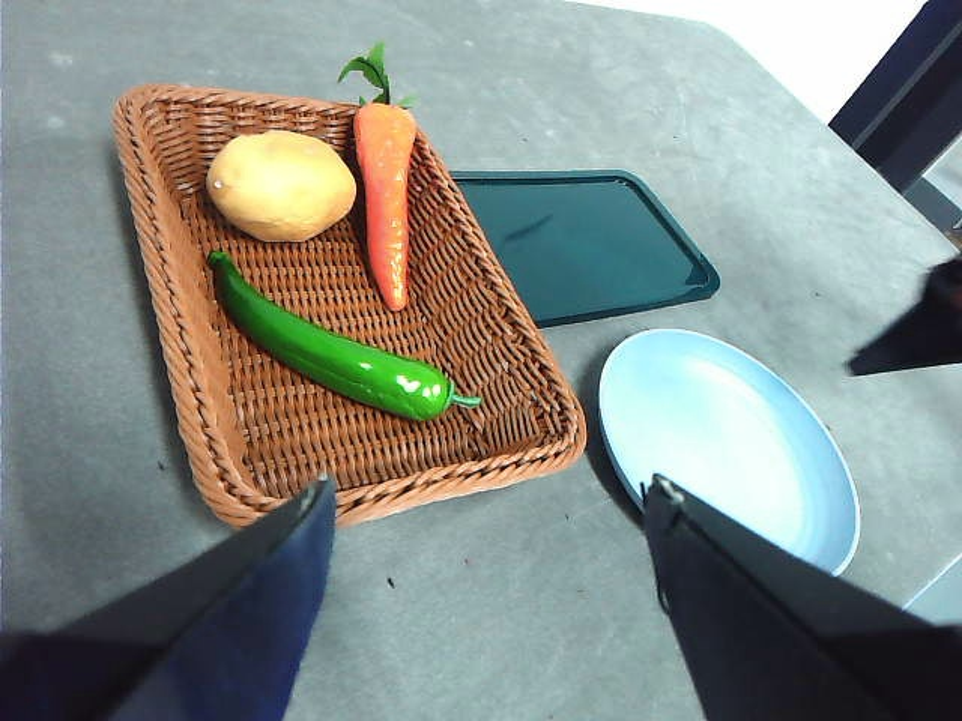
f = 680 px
**Question:** Relative to the gripper in the camera image, which side does the red-orange carrot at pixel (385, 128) leave unoccupied, left or right?
[A] left
[B] right
**Answer:** B

**Question:** If a curtain were drawn across the photo starting from the right edge, would the basket at pixel (265, 431) be hidden before the centre is?
[A] yes
[B] no
**Answer:** B

